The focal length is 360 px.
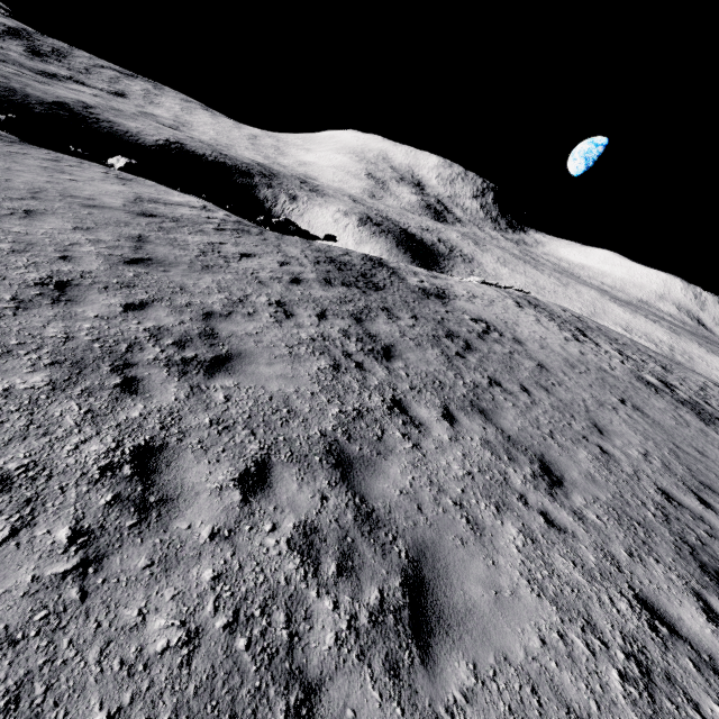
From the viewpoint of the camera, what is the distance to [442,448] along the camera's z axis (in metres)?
5.72

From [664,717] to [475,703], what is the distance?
6.20 ft

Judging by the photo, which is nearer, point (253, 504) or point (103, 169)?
point (253, 504)

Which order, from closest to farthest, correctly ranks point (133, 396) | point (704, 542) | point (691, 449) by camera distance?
point (133, 396) < point (704, 542) < point (691, 449)

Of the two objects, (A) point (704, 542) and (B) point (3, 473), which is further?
(A) point (704, 542)

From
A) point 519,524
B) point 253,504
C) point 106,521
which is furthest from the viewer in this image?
point 519,524

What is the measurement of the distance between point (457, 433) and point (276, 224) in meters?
19.2

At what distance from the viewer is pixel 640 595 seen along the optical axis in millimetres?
4312

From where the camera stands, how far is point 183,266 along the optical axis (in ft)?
28.1

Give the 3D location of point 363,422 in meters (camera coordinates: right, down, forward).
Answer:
(0.06, 0.99, 5.58)

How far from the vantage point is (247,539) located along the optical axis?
310 cm

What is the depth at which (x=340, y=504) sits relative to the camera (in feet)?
12.7

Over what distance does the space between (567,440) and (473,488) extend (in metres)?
4.00

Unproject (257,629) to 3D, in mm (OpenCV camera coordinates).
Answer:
(-715, 1899, 2527)

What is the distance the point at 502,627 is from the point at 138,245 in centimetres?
1001

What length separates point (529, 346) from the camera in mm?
14516

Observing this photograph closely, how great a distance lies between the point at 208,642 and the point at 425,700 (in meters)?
1.56

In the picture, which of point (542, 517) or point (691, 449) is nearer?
point (542, 517)

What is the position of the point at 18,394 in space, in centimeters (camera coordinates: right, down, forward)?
(-339, 35, 357)

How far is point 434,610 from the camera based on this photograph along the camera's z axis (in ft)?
10.4

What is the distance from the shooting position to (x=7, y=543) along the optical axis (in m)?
2.41

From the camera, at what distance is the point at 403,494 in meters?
4.44

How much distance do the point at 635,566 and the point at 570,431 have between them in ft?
12.9
